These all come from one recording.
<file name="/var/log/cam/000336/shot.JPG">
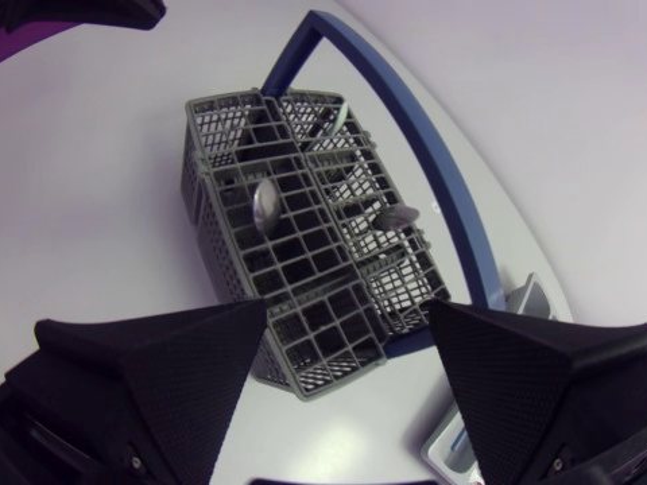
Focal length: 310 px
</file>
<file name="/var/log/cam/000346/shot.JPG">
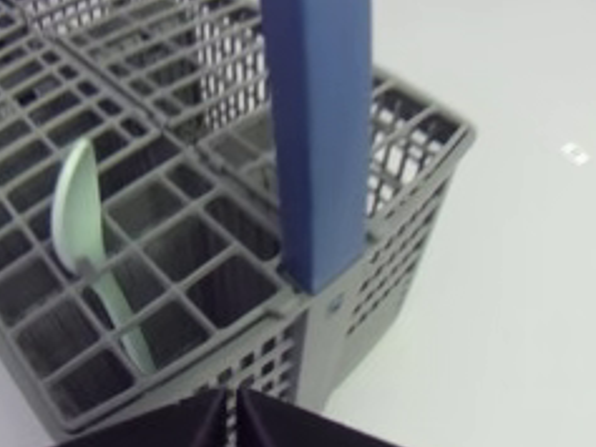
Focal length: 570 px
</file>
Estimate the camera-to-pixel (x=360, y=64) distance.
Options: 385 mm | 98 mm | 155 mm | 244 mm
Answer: 98 mm
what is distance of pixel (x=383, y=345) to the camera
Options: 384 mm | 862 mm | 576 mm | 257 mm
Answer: 257 mm
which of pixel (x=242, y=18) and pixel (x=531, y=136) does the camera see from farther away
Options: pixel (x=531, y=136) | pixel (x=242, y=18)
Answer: pixel (x=531, y=136)
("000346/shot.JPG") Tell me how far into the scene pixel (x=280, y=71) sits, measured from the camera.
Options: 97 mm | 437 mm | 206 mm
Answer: 97 mm
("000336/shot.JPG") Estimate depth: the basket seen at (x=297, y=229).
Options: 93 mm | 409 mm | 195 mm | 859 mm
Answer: 195 mm
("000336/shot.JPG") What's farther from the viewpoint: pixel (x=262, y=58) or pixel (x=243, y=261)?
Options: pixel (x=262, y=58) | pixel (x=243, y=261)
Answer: pixel (x=262, y=58)
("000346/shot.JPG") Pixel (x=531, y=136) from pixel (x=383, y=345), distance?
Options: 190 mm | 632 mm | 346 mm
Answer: 190 mm
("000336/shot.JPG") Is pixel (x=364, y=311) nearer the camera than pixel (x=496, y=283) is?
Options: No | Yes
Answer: No
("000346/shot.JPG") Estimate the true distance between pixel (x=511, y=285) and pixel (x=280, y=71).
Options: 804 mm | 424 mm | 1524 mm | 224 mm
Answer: 224 mm
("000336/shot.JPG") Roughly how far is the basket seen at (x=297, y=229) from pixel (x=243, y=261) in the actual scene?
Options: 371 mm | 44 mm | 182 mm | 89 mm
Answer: 44 mm
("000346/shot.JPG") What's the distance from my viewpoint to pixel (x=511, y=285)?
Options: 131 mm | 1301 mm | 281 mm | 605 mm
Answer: 281 mm
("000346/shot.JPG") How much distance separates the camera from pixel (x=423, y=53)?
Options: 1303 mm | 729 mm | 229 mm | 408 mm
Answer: 408 mm
